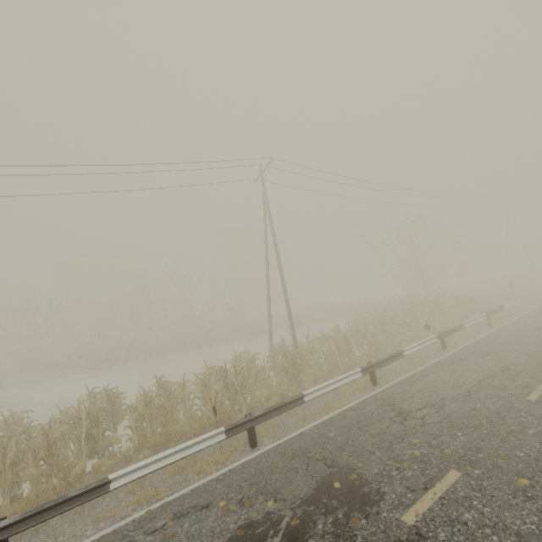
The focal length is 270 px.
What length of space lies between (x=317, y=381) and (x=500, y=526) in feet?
24.3

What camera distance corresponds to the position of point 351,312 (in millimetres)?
31297

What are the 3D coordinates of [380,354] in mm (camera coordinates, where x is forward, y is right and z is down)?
(13875, 5615, 4271)

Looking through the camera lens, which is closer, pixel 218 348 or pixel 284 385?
pixel 284 385

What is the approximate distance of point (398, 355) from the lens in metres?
10.5

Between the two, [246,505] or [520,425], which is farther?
[520,425]

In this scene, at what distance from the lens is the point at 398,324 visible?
1647 centimetres

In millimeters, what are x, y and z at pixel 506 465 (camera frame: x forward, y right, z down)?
(4723, 4095, 3387)

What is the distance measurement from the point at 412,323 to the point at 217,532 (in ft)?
50.3

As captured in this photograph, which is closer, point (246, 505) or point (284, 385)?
point (246, 505)

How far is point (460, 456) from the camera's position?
16.9 ft

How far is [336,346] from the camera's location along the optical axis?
12562 mm

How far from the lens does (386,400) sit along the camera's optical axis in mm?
8195

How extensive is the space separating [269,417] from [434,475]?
12.9ft

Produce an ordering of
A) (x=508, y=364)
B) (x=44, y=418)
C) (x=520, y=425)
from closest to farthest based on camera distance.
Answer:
(x=520, y=425), (x=508, y=364), (x=44, y=418)

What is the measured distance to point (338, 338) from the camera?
1527 cm

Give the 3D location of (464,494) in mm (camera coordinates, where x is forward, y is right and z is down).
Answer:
(4281, 3057, 3539)

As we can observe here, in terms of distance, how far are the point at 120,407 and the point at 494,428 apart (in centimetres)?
1291

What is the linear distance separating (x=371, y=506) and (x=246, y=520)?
2111 millimetres

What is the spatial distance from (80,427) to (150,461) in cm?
472

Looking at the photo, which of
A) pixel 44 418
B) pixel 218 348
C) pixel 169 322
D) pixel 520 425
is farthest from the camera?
pixel 169 322
